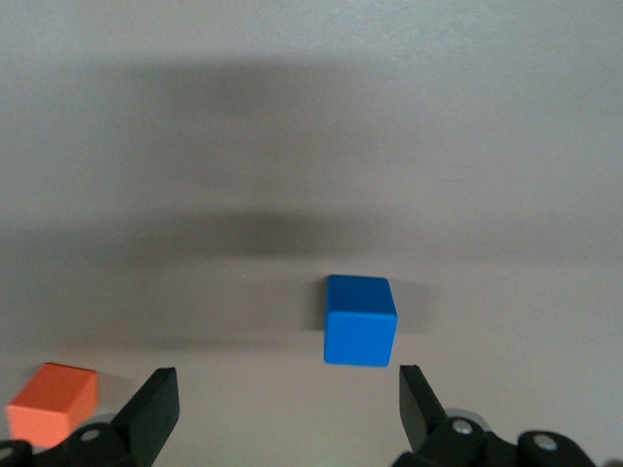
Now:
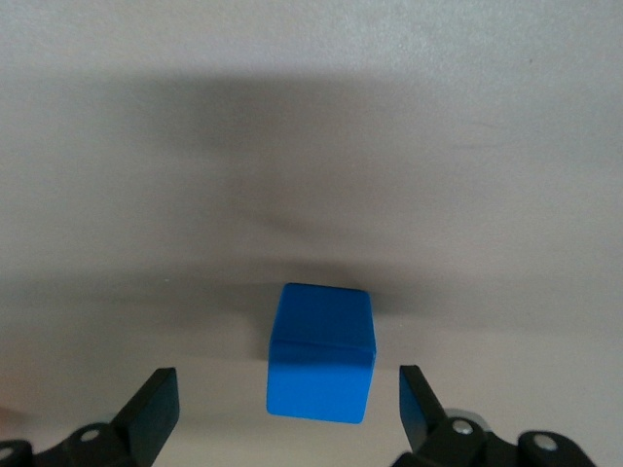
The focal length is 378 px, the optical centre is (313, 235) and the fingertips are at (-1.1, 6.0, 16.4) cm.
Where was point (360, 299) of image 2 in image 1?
[383, 283]
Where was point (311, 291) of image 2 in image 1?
[348, 279]
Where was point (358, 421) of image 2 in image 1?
[385, 364]
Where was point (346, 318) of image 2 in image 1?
[376, 296]
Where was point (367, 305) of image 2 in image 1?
[388, 288]
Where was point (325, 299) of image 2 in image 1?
[359, 284]
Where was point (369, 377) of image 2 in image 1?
[395, 332]
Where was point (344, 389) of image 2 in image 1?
[377, 342]
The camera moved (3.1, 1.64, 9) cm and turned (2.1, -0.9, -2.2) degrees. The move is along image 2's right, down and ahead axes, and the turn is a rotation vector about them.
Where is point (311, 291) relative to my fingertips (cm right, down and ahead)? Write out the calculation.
Match in image 1: (348, 279)
Lens distortion: small
With the camera's turn undone = (348, 279) rotated by (-2.1, 0.9, 2.2) degrees = (352, 295)
Parallax in x = 352 - 311 = 41 px
Pixels from centre = 352 - 313 = 39 px
Depth = (focal length * move right - pixels from centre * move ahead) / parallax = (378 * 3.1 - 39 * 9) / 41 = (1171.8 - 351) / 41 = 820.8 / 41 = 20.0 cm
Right of the camera = (x - centre x) * depth / focal length = (311 - 313) * 20.0 / 378 = -0.1 cm
Down from the camera = (y - centre y) * depth / focal length = (291 - 235) * 20.0 / 378 = 3.0 cm
From the fingertips = (right, down, depth) - fingertips = (-0.1, 3.0, 20.0) - (-1.1, 6.0, 16.4) = (1.0, -3.0, 3.6) cm
Between the fingers? no
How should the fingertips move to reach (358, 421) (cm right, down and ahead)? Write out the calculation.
Match in image 1: (385, 364)
Lens distortion: small
With the camera's turn undone = (385, 364) rotated by (-2.1, 0.9, 2.2) degrees = (387, 383)
Parallax in y = 383 - 421 = -38 px
Pixels from centre = 383 - 235 = 148 px
Depth = (focal length * move down - pixels from centre * move ahead) / parallax = (378 * 1.64 - 148 * 9) / (-38) = (619.92 - 1332) / (-38) = -712.08 / (-38) = 18.7 cm
Right of the camera = (x - centre x) * depth / focal length = (358 - 313) * 18.7 / 378 = 2.2 cm
Down from the camera = (y - centre y) * depth / focal length = (421 - 235) * 18.7 / 378 = 9.2 cm
From the fingertips = (right, down, depth) - fingertips = (2.2, 9.2, 18.7) - (-1.1, 6.0, 16.4) = (3.3, 3.2, 2.3) cm
Between the fingers? no
